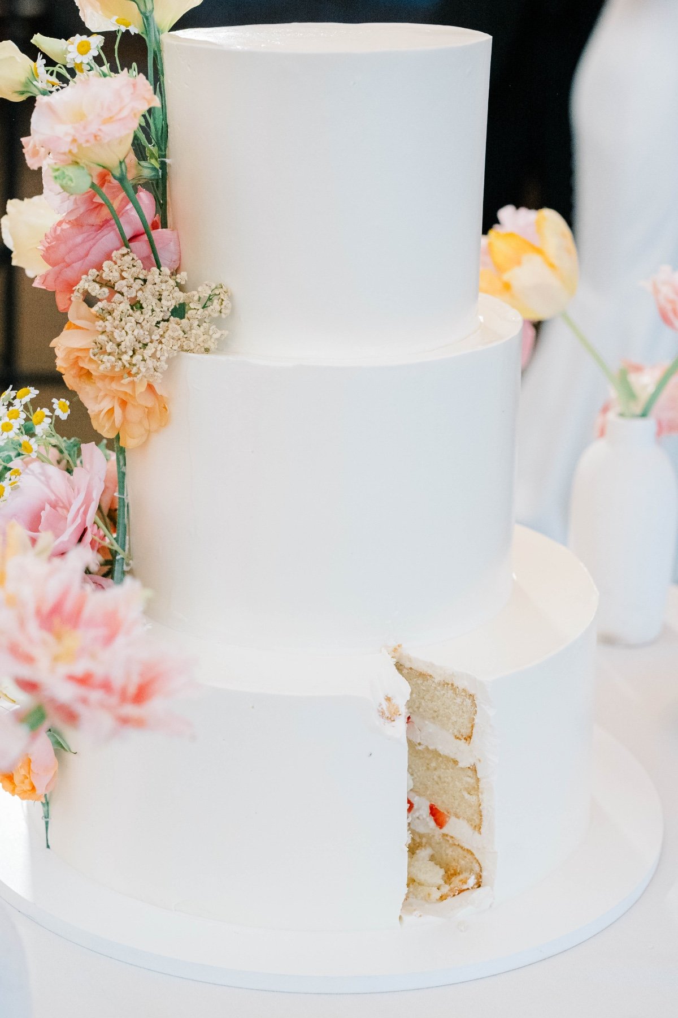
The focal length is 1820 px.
Query: For my lab report, what is the width of the middle cake tier near 333,496, in cm?
Result: 18.5 cm.
Query: 10 cm wide hole, the top cake tier near 330,182 pass or not
Yes or no?
Result: No.
Query: How long is the bottom cake tier near 355,772 at its longest point, in cm?
Result: 26.6 cm.
